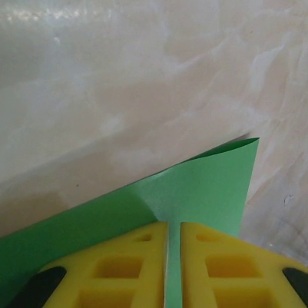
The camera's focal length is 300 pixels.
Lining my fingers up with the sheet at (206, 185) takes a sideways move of 11 mm to the right.
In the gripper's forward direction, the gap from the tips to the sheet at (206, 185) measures 14 mm.
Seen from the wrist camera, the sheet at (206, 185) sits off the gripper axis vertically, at 9 mm up.
